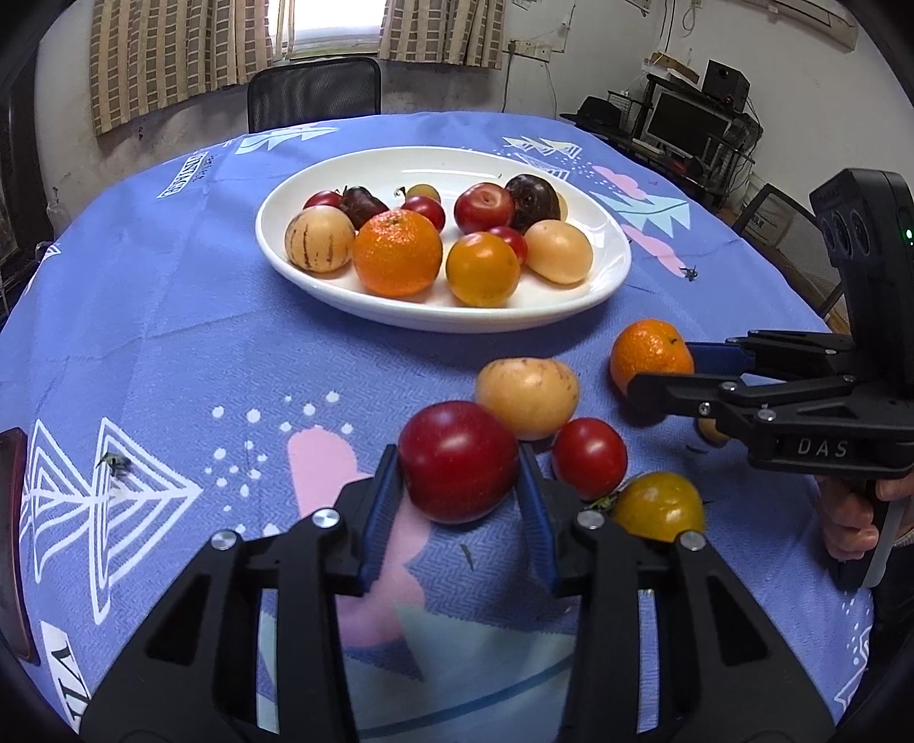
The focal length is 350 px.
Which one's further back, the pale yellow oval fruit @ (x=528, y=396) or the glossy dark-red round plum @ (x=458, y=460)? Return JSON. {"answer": "pale yellow oval fruit"}
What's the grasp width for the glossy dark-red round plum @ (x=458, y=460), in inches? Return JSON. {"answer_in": 1.5}
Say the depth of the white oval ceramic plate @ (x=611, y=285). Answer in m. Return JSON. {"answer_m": 0.167}
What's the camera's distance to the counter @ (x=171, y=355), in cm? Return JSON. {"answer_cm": 14.5}
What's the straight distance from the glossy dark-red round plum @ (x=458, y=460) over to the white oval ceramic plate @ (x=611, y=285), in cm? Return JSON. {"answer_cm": 12.6}
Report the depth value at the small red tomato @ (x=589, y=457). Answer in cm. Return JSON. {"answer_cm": 11.8}
